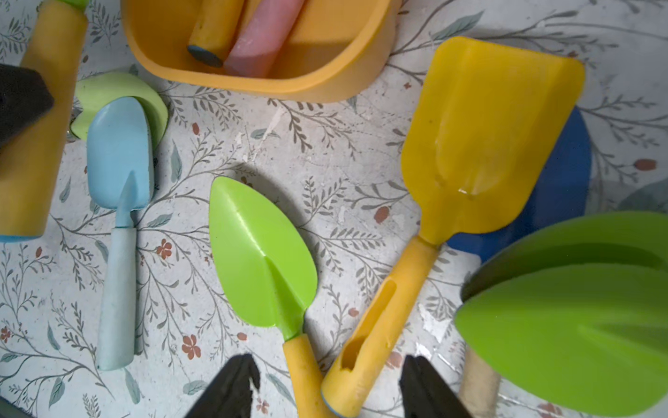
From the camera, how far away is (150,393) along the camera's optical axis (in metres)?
0.27

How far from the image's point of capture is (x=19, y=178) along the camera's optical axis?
12.8 cm

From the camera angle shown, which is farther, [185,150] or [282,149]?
[185,150]

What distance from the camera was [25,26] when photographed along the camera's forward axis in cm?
32.2

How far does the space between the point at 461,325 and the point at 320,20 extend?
0.19 metres

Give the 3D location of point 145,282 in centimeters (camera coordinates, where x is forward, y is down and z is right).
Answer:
(26.8, 5.7, -16.0)

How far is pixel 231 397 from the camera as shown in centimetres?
7.6

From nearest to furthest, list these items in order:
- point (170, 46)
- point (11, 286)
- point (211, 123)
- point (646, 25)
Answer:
point (646, 25)
point (170, 46)
point (211, 123)
point (11, 286)

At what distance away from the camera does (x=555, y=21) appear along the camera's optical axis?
0.547 ft

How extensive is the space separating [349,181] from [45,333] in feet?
1.10

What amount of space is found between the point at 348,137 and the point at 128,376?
0.26m

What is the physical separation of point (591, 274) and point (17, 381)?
492mm

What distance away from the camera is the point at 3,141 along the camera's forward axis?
0.12 m

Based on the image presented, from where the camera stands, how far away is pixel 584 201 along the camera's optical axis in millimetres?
161

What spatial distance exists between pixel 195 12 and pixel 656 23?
26.8cm

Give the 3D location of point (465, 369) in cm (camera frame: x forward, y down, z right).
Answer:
(16.8, 7.7, 6.8)

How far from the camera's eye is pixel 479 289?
0.15 m

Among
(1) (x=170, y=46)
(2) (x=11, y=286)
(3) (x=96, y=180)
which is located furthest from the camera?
(2) (x=11, y=286)

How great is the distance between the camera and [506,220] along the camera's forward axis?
0.520 feet

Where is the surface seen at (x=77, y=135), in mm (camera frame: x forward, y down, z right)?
(281, -63, -234)

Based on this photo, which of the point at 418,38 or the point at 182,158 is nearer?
the point at 418,38

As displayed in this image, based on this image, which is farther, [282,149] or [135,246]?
[135,246]

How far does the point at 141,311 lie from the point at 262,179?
0.15 meters
